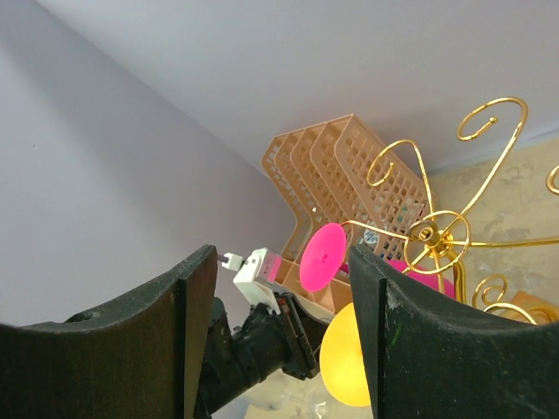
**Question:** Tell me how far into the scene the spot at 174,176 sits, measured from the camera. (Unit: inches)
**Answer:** 35.6 inches.

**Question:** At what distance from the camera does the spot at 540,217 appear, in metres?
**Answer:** 0.536 metres.

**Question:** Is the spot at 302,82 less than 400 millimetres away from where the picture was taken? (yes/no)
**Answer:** No.

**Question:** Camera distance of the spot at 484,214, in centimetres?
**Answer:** 61.9 centimetres.

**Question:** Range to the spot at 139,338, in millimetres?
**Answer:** 70 millimetres.

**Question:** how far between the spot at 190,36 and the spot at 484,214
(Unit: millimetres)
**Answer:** 676 millimetres.

